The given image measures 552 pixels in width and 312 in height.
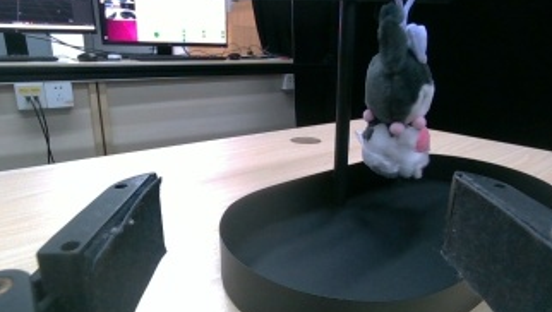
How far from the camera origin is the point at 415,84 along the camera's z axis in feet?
0.95

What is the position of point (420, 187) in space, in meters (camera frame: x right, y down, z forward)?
(0.145, 0.032, 0.376)

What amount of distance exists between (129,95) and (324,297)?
136.5 centimetres

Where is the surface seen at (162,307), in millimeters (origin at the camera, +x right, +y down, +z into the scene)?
(-64, 85, 202)

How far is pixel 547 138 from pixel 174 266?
0.96m

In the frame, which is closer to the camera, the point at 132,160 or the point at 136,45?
the point at 132,160

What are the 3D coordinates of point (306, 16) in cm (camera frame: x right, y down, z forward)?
(12.1, -56.4, 152.0)

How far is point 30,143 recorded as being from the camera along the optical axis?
3.974 feet

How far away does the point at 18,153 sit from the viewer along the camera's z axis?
3.924ft

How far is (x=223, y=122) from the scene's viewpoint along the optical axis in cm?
159.4

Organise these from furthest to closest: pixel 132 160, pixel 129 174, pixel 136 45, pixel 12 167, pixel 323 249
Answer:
1. pixel 136 45
2. pixel 12 167
3. pixel 132 160
4. pixel 129 174
5. pixel 323 249

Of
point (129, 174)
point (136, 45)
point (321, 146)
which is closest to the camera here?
point (129, 174)

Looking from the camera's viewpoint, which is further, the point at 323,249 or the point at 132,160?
the point at 132,160

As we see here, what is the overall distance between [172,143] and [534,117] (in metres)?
1.20

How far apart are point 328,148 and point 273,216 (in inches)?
10.51

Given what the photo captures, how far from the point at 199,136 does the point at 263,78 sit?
1.246 feet

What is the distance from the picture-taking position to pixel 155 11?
5.491 feet

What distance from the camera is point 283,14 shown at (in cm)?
174.1

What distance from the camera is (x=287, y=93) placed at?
1726mm

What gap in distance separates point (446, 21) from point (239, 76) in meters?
0.82

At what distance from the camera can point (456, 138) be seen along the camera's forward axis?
2.048ft

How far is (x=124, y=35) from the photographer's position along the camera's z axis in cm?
164.0
